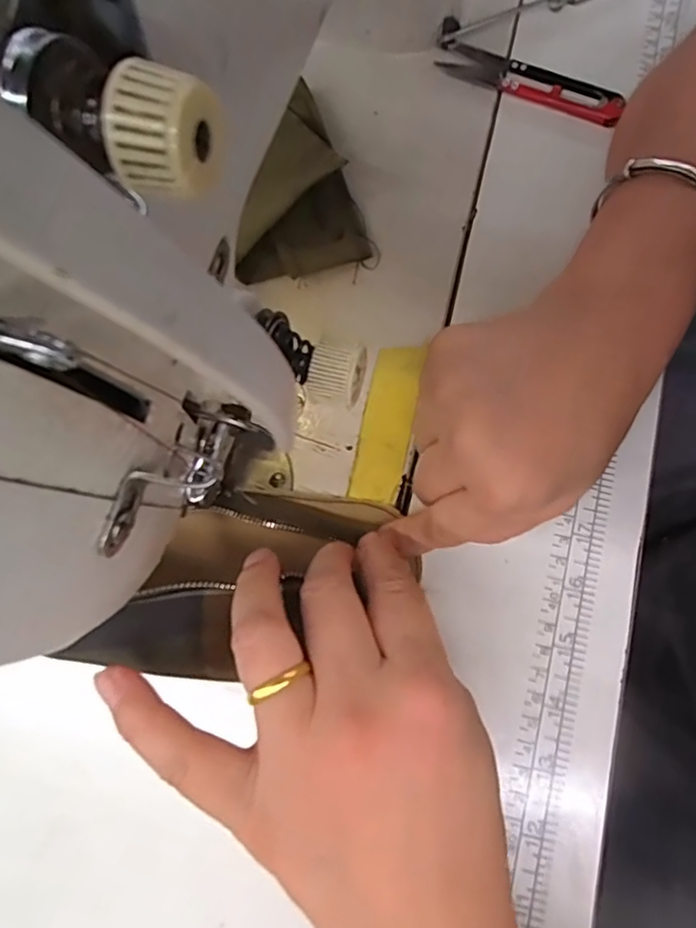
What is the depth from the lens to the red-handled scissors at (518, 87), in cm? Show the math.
Opposite edges: (437, 59), (619, 119)
Physical size across the view ≈ 10.8 cm
Size in the image = √((619 - 437)² + (119 - 59)²) = 192 px
Focal length ≈ 570 px
Depth = focal length · physical size / size in the image = 570 · 10.8 / 192 = 32.1 cm
